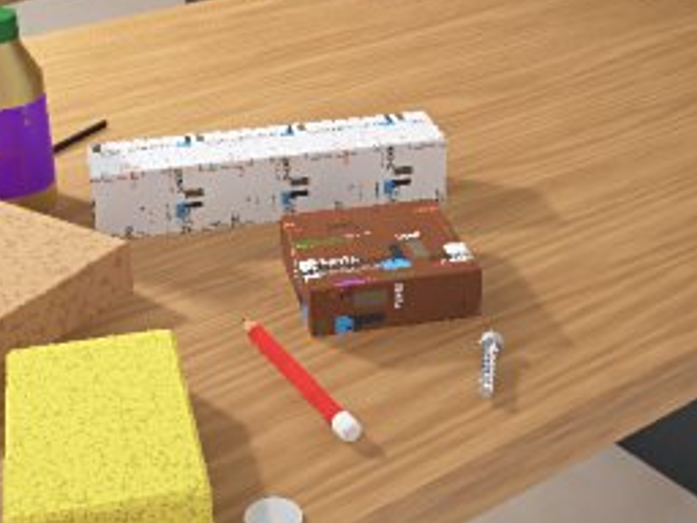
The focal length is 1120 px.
Find the depth of the coin at pixel 273,518.
Answer:
41.9 cm
What distance separates the pencil at pixel 303,382 from the camera?
Answer:
48.3 cm
what depth is the surface at 167,393 at
Answer:
44.2 cm
What's the camera depth reading for the surface at 268,148?
Answer:
62.3 cm
What's the distance to the surface at 464,194 from the camera position?
Answer:
66.3 cm
